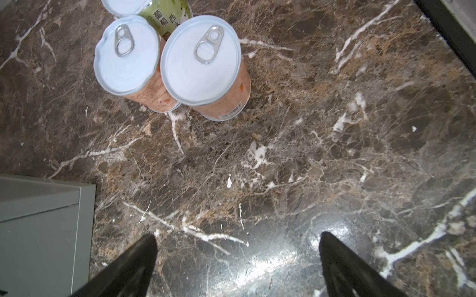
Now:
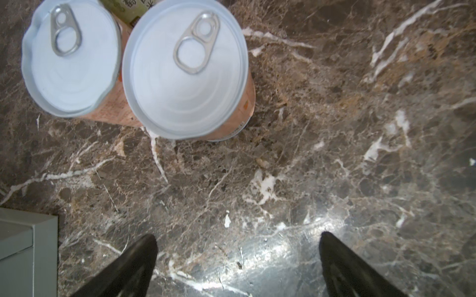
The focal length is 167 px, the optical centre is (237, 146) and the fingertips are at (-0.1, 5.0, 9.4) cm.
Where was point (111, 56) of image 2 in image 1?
[153, 55]
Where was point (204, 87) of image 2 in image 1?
[213, 72]
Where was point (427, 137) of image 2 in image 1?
[379, 112]
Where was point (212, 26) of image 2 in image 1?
[219, 34]
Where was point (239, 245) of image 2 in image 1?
[238, 201]
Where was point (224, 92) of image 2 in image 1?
[226, 74]
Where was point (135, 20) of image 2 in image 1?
[166, 34]
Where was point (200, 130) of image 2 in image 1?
[209, 100]
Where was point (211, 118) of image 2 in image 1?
[216, 92]
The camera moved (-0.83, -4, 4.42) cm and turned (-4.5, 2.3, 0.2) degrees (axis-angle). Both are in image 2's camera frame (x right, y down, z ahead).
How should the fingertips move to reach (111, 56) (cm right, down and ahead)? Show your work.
Match in image 1: (153, 55)
Lens distortion: small
Without the rotation = (153, 55) rotated by (4.5, -2.3, -0.2) degrees = (140, 35)
Disparity in x = 140 - 111 = 29 px
Pixels from centre = 140 - 237 = -97 px
Depth = (focal length × move right - pixels from centre × move ahead) / disparity = (167 × (-0.83) - (-97) × 4.42) / 29 = (-138.61 - (-428.74)) / 29 = 290.13 / 29 = 10.0 cm
Right of the camera ≈ -7.6 cm
Down from the camera ≈ -5.1 cm
From the fingertips = (right, down, depth) - fingertips = (-7.6, -5.1, 10.0) - (-0.1, 5.0, 9.4) = (-7.5, -10.1, 0.6) cm
Between the fingers? no
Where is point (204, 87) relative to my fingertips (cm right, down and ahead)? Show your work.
Match in image 1: (213, 72)
Lens distortion: small, but non-square pixels can throw off triangulation
Depth by eye ≈ 9.3 cm
Right of the camera ≈ -1.8 cm
Down from the camera ≈ -3.1 cm
From the fingertips = (right, down, depth) - fingertips = (-1.8, -3.1, 9.3) - (-0.1, 5.0, 9.4) = (-1.7, -8.1, -0.1) cm
Between the fingers? no
